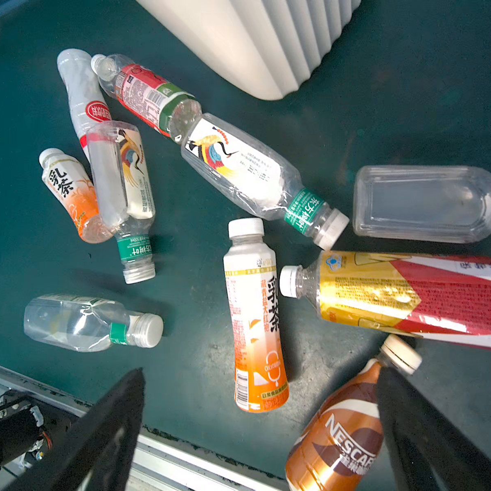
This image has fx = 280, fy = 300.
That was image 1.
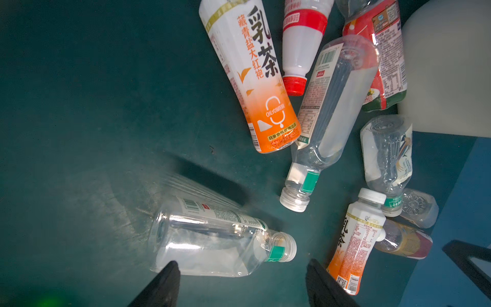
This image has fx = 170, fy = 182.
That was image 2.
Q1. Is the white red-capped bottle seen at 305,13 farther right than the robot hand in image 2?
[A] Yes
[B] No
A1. A

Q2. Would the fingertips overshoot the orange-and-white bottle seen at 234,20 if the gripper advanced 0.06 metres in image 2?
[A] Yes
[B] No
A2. B

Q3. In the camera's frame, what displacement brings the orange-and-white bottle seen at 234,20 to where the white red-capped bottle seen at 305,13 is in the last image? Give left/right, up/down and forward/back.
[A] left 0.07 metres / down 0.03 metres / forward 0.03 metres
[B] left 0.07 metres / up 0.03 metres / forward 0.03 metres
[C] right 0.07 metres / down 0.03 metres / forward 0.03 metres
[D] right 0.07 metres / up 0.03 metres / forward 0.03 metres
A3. D

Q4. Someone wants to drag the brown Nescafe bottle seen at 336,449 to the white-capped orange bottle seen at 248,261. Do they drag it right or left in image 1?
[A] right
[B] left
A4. B

